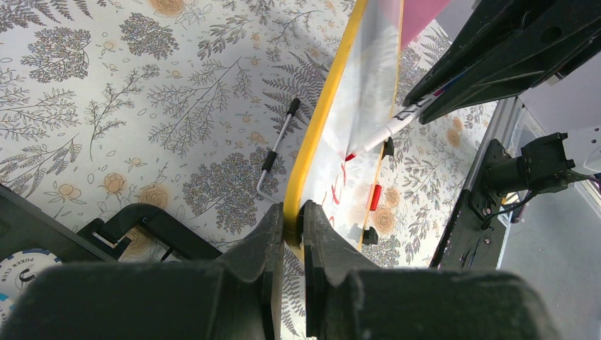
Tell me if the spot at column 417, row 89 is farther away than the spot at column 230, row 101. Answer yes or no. no
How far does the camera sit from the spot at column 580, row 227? ~74.1cm
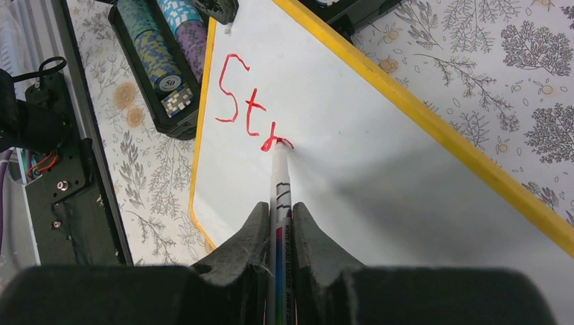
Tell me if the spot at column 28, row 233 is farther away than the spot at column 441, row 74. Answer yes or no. yes
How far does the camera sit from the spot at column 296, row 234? ~10.5cm
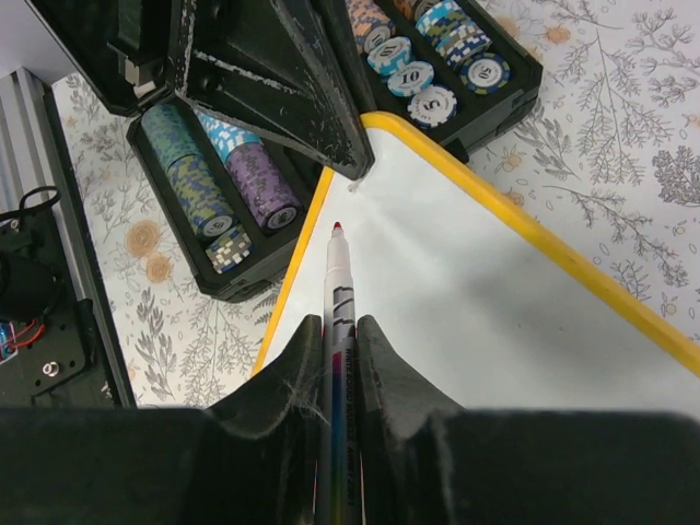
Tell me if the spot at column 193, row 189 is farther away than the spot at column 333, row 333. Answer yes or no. yes
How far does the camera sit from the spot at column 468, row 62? ~40.1cm
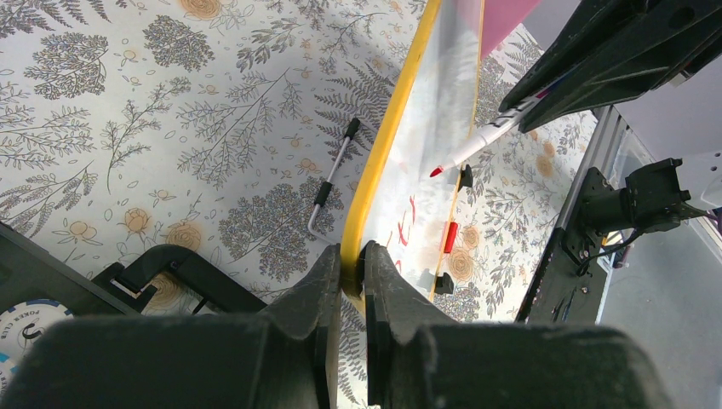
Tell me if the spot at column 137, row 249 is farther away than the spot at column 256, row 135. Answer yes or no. no
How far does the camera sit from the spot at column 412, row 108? ~17.0cm
